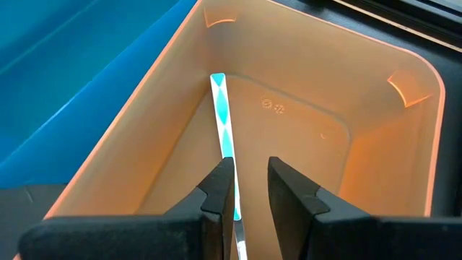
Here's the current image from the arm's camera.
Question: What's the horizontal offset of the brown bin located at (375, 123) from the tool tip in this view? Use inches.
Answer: right: 3.1 in

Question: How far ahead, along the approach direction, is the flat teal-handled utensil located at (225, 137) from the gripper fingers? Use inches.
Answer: ~1.8 in

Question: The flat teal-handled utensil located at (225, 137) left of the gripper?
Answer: yes

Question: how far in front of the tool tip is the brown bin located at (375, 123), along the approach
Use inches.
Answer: ~1.6 in

